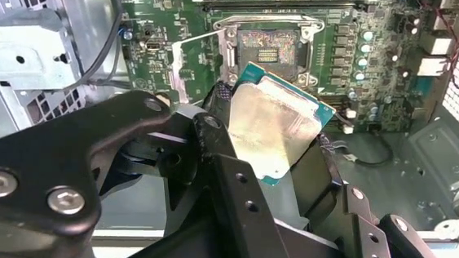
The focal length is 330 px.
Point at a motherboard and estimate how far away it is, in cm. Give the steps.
Pixel: (342, 23)
Edge pixels: (122, 41), (452, 41)
Size in pixels = 452 - 122 = 330 px
Actual size: about 30.0 cm
Distance from the camera = focal length * actual size / size in pixels = 330 * 30.0 / 330 = 30.0 cm
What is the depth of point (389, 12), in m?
0.290
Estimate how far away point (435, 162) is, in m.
0.275
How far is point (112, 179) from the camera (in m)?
0.095
